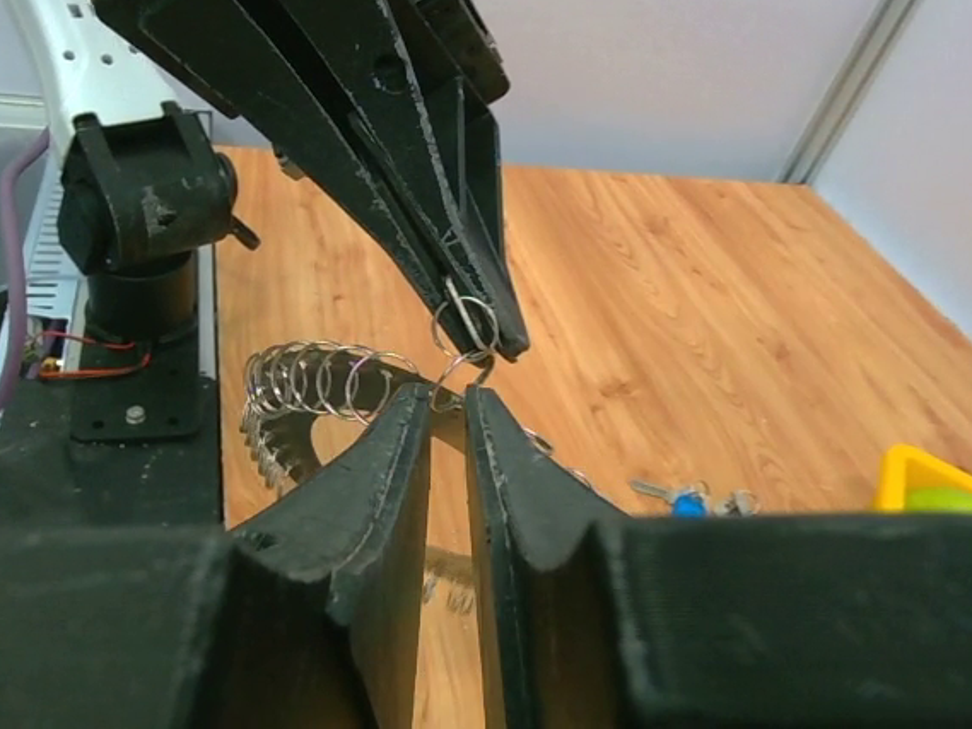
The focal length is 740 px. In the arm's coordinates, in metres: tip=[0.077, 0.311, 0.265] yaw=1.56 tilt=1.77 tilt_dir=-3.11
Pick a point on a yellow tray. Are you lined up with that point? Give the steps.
Yellow tray: pixel (913, 472)
Going straight down, the gripper lands: below the picture
Offset right in the picture ≈ 0.346 m
Offset up in the picture ≈ 0.197 m
Picture right, in the arm's axes = (cos(yaw), sin(yaw)) = (cos(1.56), sin(1.56)) = (0.011, 1.000)
Picture up, in the arm's axes = (-sin(yaw), cos(yaw)) = (-1.000, 0.011)
Move = offset right × picture right + offset up × picture up = 0.346 × (0.011, 1.000) + 0.197 × (-1.000, 0.011) = (-0.193, 0.348) m
New position = tip + move = (0.077, 0.311) + (-0.193, 0.348) = (-0.116, 0.659) m
Distance to move = √((-0.193)² + 0.348²) = 0.398 m
Lined up (within 0.02 m)? 0.398 ≥ 0.02, so no
